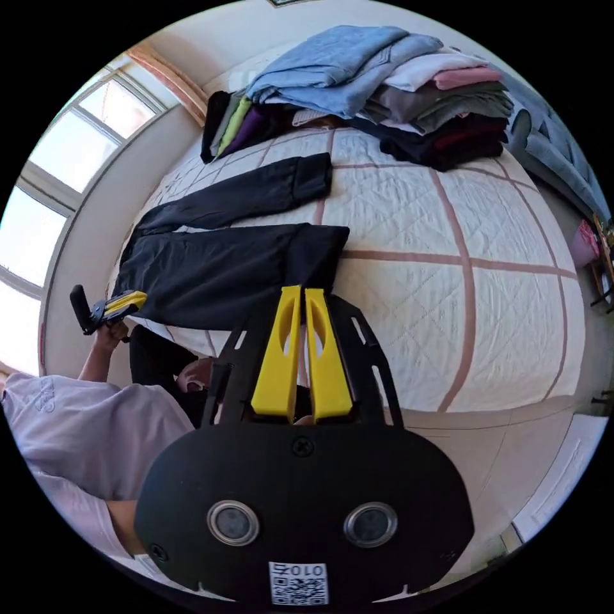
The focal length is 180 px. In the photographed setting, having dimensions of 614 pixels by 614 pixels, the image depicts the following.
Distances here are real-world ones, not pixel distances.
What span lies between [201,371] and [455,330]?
762 millimetres

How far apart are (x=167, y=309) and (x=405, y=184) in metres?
0.483

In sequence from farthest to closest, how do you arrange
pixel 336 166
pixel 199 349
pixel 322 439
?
pixel 199 349
pixel 336 166
pixel 322 439

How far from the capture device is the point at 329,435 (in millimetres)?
48

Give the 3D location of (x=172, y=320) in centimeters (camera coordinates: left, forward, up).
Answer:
(27.0, 29.6, -1.4)

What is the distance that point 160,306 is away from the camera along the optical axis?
1.016ft

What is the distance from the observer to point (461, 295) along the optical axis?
0.144 meters

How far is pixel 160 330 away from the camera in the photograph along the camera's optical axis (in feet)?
1.267

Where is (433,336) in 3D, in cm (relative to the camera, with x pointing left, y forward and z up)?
(-12.4, 15.0, -2.3)

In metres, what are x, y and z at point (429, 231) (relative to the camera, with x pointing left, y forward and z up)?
(-0.145, 0.172, 0.097)

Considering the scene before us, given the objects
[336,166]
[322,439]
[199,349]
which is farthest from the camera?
[199,349]

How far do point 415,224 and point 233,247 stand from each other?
10.27 inches

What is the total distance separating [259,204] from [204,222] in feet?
0.511

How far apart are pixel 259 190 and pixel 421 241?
0.289m

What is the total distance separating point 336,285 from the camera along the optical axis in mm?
200

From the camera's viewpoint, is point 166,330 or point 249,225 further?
point 166,330

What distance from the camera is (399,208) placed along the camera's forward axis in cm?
19.4

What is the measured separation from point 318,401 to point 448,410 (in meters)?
0.205

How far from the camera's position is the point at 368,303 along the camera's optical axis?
182 millimetres

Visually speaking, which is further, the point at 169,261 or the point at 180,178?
the point at 180,178

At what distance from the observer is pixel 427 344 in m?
0.152

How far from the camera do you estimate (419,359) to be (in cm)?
15.5
